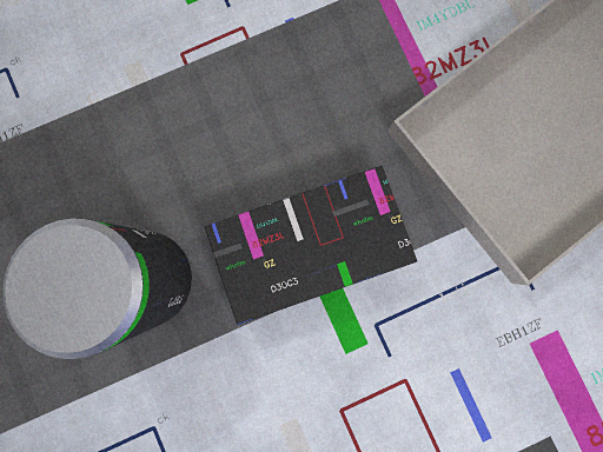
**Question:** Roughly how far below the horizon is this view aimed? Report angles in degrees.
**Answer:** 85°

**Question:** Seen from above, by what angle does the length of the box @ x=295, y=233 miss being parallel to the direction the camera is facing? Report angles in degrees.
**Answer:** 71°

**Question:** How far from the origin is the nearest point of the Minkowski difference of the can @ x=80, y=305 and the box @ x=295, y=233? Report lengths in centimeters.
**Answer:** 2.5 centimeters

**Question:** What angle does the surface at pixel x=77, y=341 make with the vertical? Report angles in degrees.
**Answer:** 90°

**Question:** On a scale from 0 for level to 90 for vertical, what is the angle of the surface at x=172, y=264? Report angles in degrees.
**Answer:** 90°

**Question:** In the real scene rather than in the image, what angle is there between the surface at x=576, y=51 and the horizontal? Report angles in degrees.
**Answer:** 0°

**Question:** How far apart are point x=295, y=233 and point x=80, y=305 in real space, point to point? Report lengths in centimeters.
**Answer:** 14.0 centimeters

